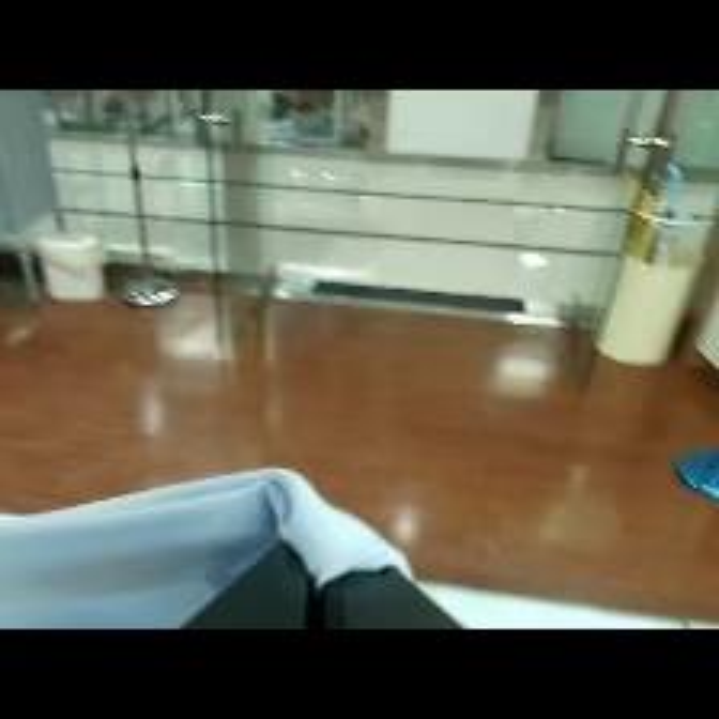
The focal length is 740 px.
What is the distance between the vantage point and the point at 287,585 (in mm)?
149

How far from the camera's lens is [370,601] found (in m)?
0.14

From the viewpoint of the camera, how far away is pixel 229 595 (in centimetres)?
14.3
